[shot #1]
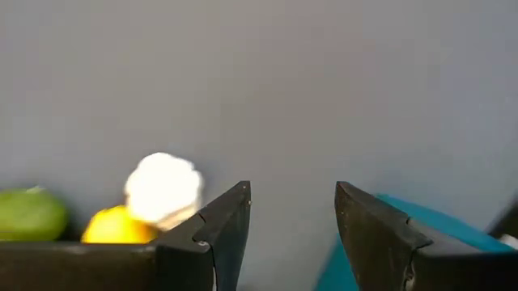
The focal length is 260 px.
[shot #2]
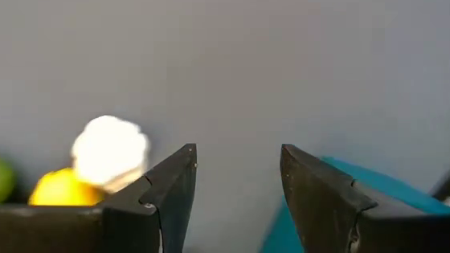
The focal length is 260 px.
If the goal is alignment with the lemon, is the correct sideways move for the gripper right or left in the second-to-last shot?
left
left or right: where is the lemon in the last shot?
left
